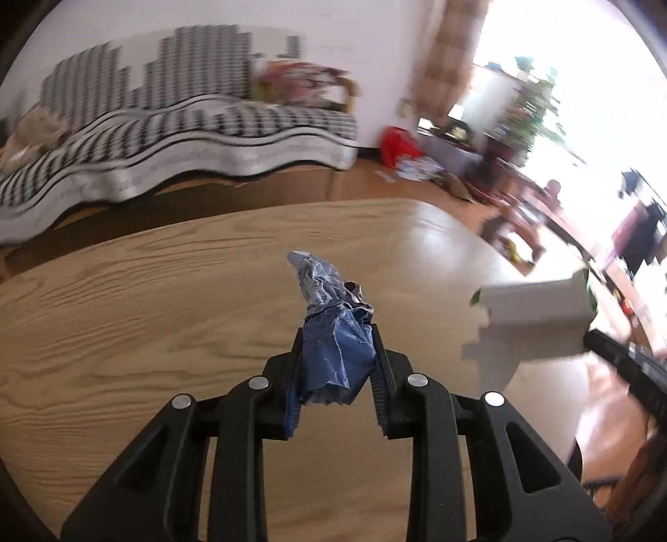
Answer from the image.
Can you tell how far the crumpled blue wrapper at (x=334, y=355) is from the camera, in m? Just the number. 0.085
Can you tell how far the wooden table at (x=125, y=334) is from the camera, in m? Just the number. 0.178
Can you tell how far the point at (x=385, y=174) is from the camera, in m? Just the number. 1.884
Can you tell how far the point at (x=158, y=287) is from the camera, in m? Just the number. 0.226
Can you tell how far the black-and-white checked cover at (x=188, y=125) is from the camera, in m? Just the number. 0.603
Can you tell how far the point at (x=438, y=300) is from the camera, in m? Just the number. 0.299
